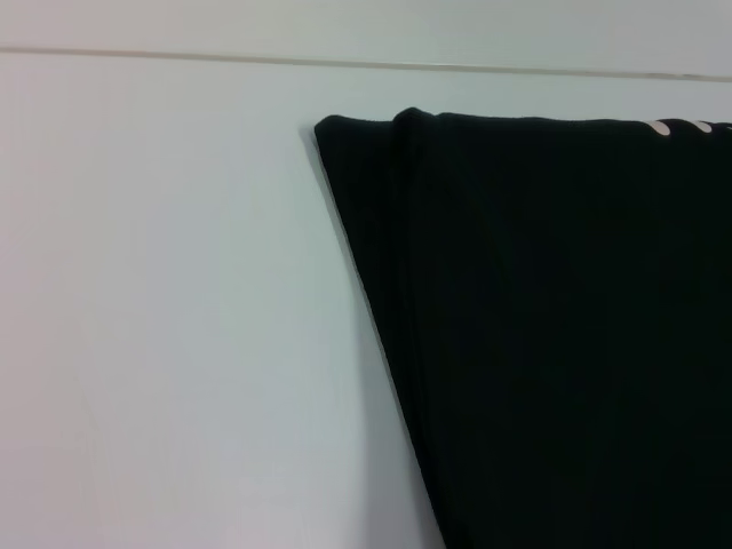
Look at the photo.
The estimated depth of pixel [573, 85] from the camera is 0.384 metres.
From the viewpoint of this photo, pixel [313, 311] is 0.249 metres away.
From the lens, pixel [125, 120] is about 0.272 metres away.
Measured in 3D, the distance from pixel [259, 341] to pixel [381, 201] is 0.077 metres.
